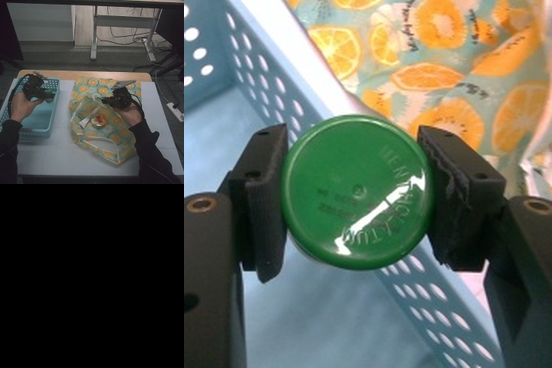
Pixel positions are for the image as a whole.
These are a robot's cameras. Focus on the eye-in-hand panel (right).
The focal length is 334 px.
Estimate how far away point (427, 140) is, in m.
0.094
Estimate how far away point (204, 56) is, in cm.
20.1
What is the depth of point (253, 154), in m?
0.086
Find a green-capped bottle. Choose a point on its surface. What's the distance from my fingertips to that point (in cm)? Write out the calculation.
Where the fingertips would meet: at (344, 169), depth ≈ 10.8 cm
Green-capped bottle: at (355, 190), depth ≈ 7.9 cm
Ahead = object depth − fingertip depth = 7.9 − 10.8 = -2.9 cm
Right of the fingertips ≈ 0.1 cm
Down from the fingertips ≈ 0.6 cm
Total distance = √(ahead² + right² + down²) = √((-2.9)² + 0.1² + 0.6²) = 3.0 cm
